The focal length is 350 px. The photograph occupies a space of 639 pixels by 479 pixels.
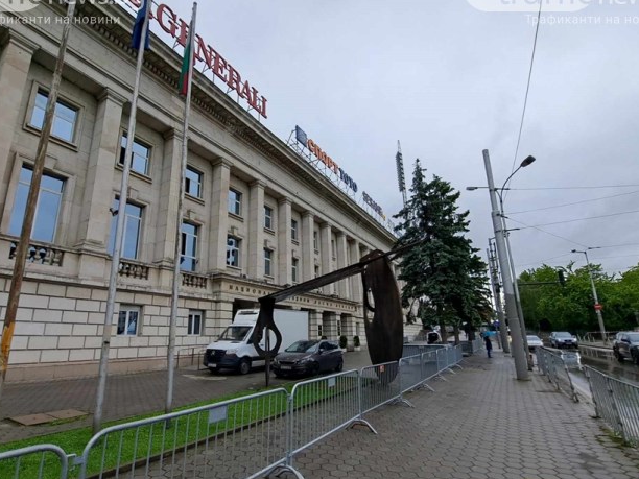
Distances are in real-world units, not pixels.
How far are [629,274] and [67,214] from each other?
7126cm

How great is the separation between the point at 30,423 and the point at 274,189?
2166cm

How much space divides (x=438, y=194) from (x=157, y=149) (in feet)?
60.2

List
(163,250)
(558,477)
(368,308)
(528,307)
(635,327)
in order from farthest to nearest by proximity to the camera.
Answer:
1. (528,307)
2. (635,327)
3. (163,250)
4. (368,308)
5. (558,477)

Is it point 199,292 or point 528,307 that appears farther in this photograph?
point 528,307

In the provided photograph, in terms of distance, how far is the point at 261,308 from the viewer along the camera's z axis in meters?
11.0

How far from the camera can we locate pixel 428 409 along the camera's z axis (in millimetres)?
8768

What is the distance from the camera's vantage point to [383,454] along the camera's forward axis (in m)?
5.57

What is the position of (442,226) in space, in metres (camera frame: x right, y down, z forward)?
(8.36, -0.87, 24.51)

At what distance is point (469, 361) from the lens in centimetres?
2219

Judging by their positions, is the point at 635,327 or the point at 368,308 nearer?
the point at 368,308

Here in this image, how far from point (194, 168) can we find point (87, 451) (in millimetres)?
20609

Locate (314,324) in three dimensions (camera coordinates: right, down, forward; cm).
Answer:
(-51, 715, 2941)

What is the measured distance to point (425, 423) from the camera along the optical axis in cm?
748

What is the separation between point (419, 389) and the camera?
11564 mm

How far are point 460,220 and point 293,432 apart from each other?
2250 cm

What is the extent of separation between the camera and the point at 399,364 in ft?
30.3

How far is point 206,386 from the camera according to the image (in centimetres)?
1134

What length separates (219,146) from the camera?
71.7 ft

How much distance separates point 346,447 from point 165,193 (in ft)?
53.1

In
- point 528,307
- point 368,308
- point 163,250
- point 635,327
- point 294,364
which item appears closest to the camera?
point 368,308

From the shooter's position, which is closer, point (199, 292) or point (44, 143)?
point (44, 143)

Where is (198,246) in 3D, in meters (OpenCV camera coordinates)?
(-7.31, 0.43, 20.54)
